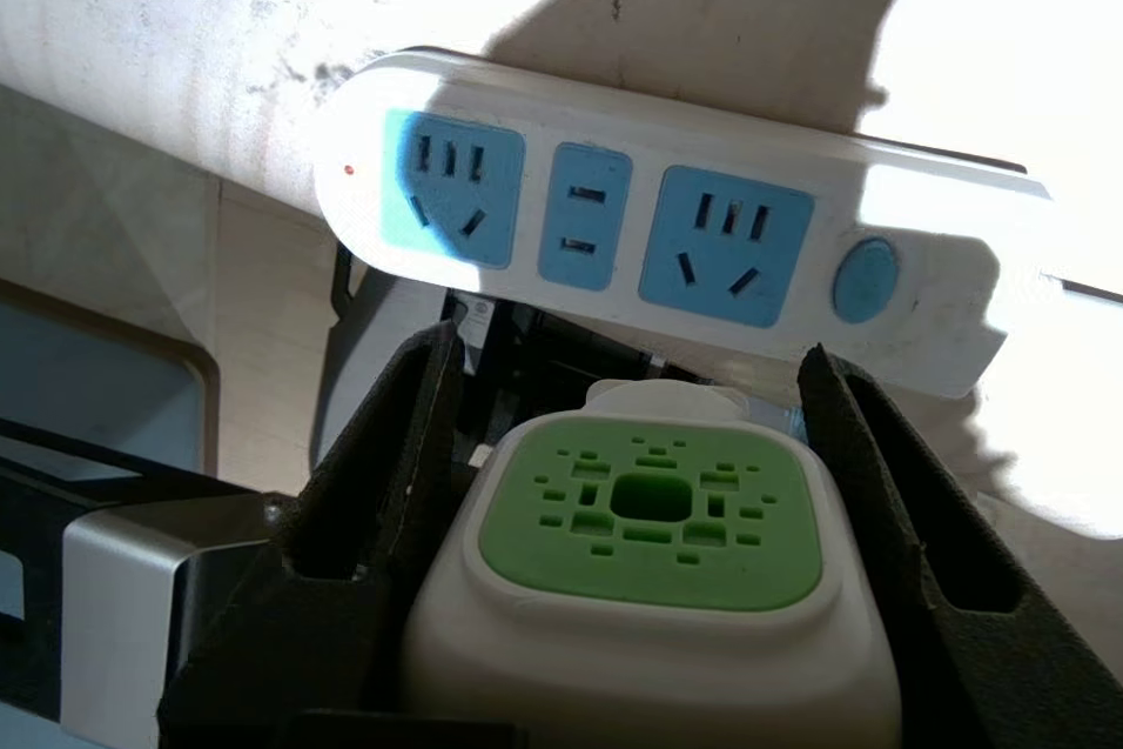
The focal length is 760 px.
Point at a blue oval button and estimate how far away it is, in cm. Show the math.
Position in the image: (869, 266)
Edge pixels: (845, 321), (885, 240)
Size in the image = sqrt((885 - 845)^2 + (321 - 240)^2) = 90 px
Real size: about 2.2 cm
Depth = focal length * real size / size in the image = 760 * 2.2 / 90 = 18.6 cm
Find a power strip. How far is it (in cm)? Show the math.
Position in the image: (728, 231)
Edge pixels: (318, 138), (1036, 296)
Size in the image = sqrt((1036 - 318)^2 + (296 - 138)^2) = 735 px
Real size: about 19.2 cm
Depth = focal length * real size / size in the image = 760 * 19.2 / 735 = 19.9 cm
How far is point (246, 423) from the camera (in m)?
1.362
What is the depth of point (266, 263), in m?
1.180
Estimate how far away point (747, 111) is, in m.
0.207
